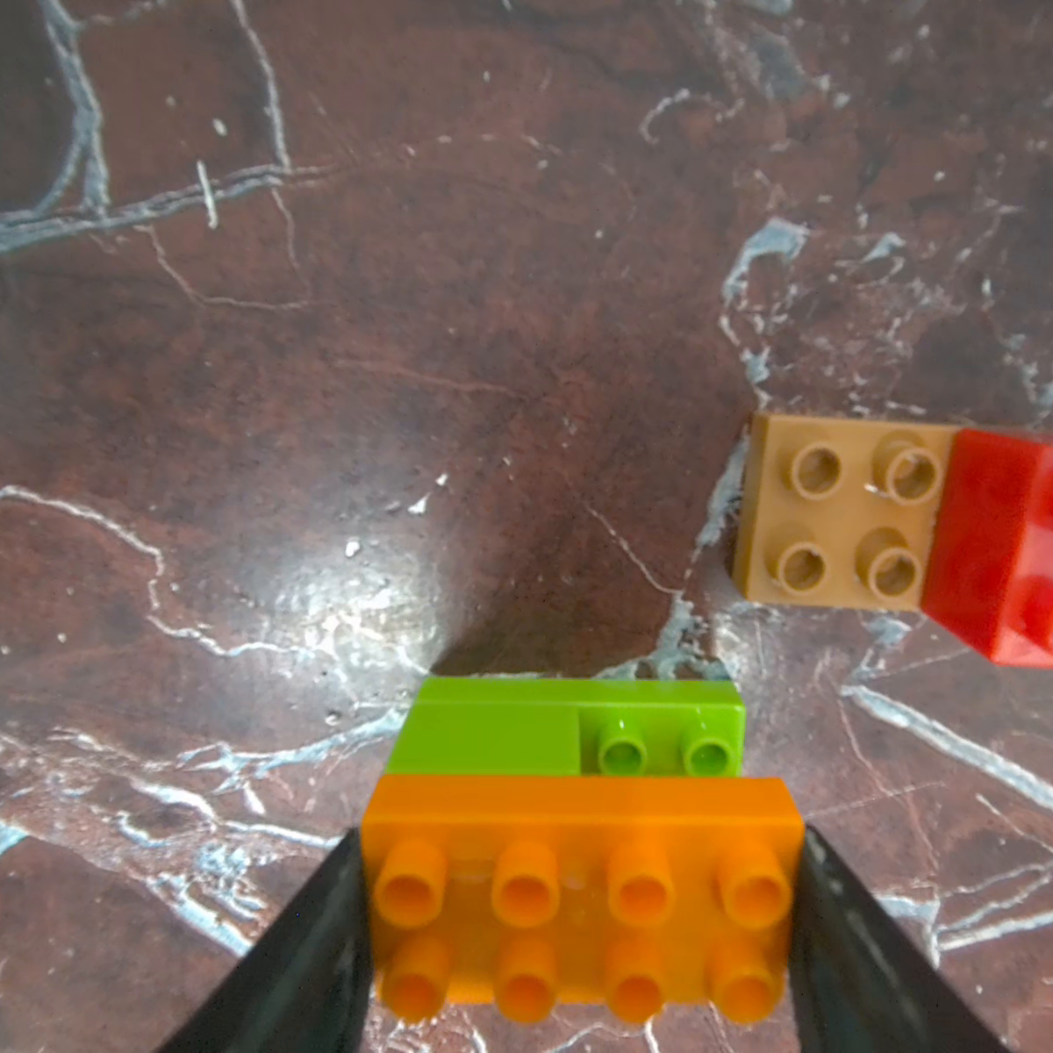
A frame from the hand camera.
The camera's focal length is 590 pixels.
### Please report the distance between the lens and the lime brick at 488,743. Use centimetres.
9.8 centimetres

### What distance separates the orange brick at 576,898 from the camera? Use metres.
0.084 metres

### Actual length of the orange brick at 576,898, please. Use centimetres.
5.8 centimetres

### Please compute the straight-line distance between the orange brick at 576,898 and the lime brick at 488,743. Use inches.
1.0 inches

